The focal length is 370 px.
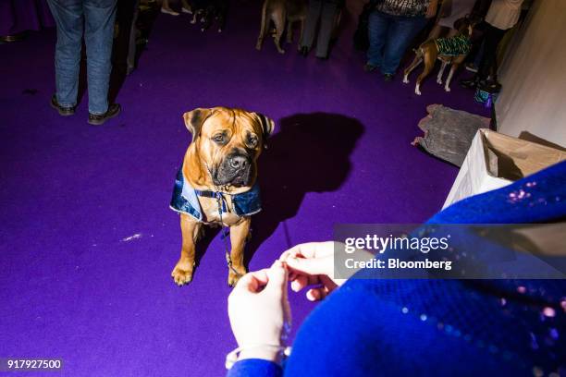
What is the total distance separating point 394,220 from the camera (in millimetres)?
3184

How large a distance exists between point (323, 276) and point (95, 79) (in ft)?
10.3

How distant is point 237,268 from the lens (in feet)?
8.00

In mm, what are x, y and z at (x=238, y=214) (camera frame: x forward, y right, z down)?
(2082, -253, 149)

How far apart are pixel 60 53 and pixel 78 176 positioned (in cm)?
120

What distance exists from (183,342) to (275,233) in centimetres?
105

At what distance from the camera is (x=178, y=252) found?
2588mm

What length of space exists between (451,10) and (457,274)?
7006mm

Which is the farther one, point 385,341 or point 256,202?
point 256,202

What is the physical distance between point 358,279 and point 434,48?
5275mm

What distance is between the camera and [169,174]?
321cm

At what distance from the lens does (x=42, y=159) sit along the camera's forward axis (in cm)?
311

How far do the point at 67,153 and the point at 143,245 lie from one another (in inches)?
51.2

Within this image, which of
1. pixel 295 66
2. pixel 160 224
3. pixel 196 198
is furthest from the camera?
pixel 295 66

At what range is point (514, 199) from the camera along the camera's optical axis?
2.17 ft

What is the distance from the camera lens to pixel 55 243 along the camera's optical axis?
2.50 m

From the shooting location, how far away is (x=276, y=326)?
2.92 ft

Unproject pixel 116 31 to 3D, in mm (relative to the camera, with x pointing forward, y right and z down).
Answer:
(4840, -2180, -2059)

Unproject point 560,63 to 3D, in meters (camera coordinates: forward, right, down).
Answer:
(3.63, 2.74, -1.24)

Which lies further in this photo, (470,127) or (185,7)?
(185,7)

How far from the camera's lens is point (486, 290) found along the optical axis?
54 centimetres

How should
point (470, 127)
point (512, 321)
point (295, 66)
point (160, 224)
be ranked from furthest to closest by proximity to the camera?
point (295, 66)
point (470, 127)
point (160, 224)
point (512, 321)
